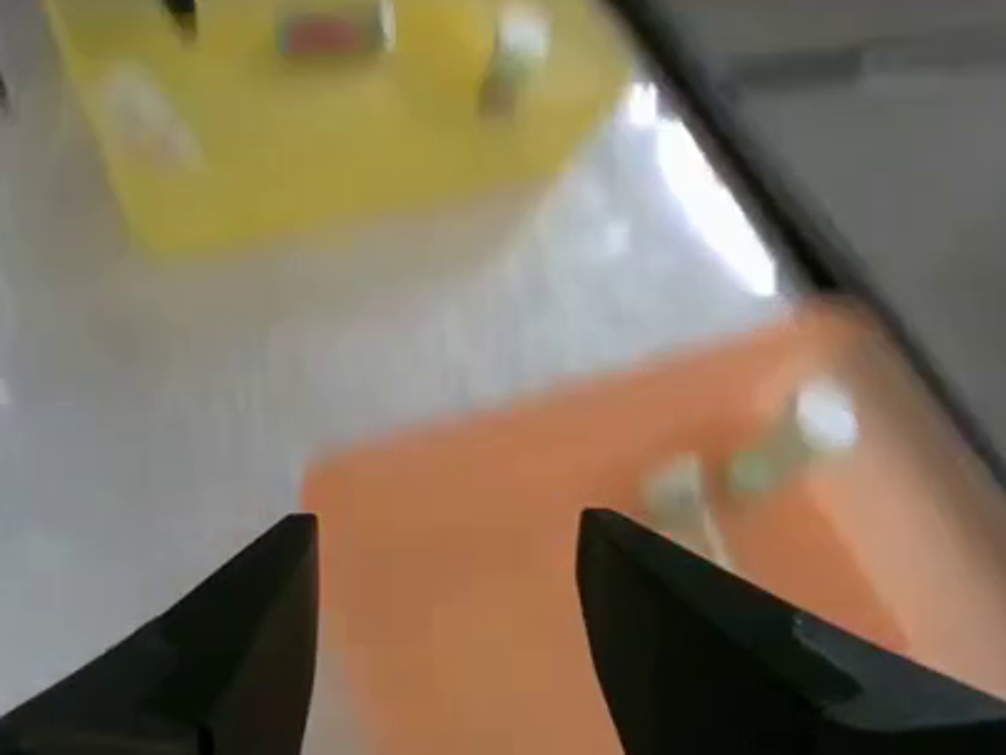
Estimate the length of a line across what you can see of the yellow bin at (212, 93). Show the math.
Real size ≈ 24.2 cm
Opposite edges: (88, 114), (606, 114)
Size in the image = 606 − 88 = 518 px
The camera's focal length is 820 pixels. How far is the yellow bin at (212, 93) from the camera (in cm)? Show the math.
Depth = focal length × real size / size in the image = 820 × 24.2 / 518 = 38.3 cm
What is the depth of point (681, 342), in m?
0.402
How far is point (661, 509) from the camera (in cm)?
34.3
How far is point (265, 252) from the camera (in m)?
0.382
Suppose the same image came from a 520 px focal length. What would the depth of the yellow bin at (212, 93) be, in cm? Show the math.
Depth = focal length × real size / size in the image = 520 × 24.2 / 518 = 24.3 cm
